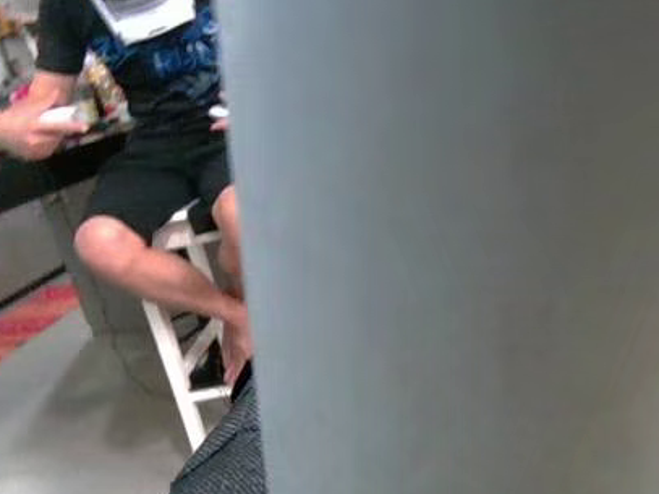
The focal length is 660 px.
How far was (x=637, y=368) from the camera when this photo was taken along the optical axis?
0.042 metres

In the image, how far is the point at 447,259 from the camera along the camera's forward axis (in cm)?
4.3

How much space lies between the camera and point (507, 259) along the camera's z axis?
4.1 cm

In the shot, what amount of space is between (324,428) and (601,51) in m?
0.036

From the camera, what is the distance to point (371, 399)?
5.0 cm

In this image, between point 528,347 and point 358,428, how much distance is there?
1.6cm

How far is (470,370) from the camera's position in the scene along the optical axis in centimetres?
4.5

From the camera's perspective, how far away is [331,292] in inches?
1.94

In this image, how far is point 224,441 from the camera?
0.264 ft

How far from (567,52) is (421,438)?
30mm

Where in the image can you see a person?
[140, 78]

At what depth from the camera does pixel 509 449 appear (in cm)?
4.7

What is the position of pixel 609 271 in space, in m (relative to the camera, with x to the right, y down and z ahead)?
(0.018, 0.002, 0.040)

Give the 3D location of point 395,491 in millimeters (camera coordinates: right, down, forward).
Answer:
(5, 20, 52)
